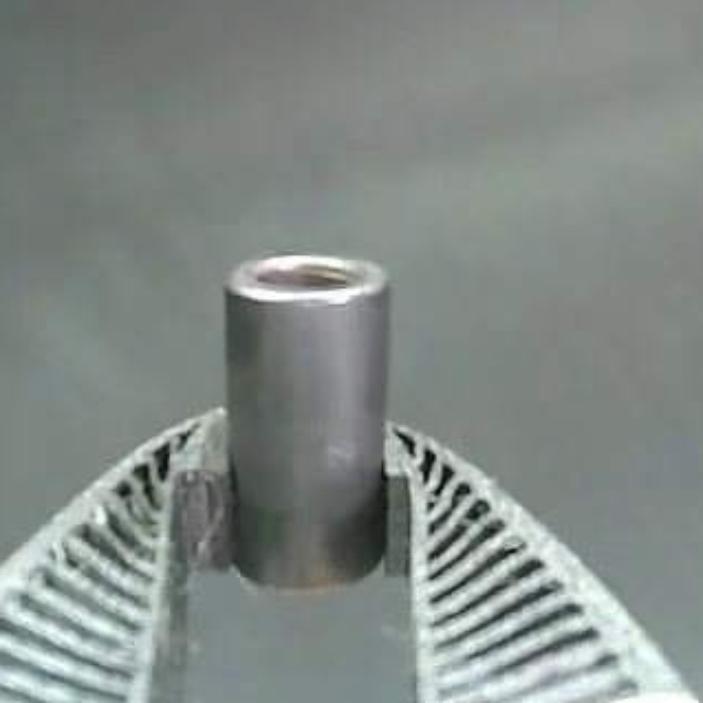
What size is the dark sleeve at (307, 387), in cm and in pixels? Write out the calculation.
Physical size ≈ 4.1 cm
Edge pixels: (307, 256), (307, 587)
Size in the image = 587 - 256 = 331 px
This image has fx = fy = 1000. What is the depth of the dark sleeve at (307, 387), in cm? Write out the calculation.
Depth = focal length * physical size / size in the image = 1000 * 4.1 / 331 = 12.4 cm
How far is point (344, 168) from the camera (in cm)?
30.8
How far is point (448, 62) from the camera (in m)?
0.344
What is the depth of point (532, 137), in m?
0.328
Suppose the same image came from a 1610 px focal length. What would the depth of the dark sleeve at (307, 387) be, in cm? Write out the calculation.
Depth = focal length * physical size / size in the image = 1610 * 4.1 / 331 = 19.9 cm
